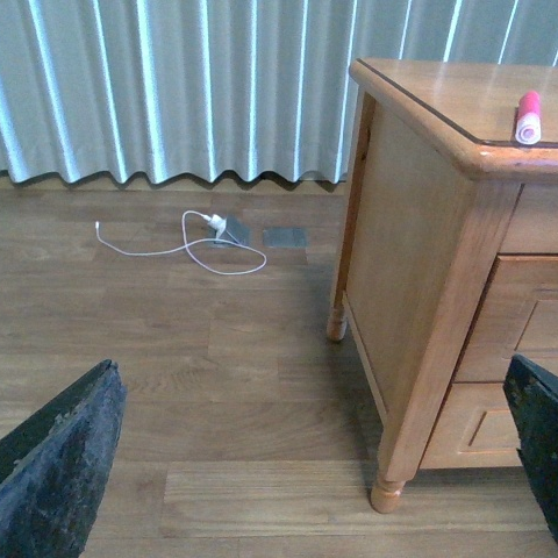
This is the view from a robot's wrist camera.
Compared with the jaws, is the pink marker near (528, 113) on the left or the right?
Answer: Right
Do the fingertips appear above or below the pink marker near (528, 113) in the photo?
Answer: Below
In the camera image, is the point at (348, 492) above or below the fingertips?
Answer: Below
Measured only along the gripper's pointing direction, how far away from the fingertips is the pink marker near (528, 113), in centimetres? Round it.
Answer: 28 centimetres
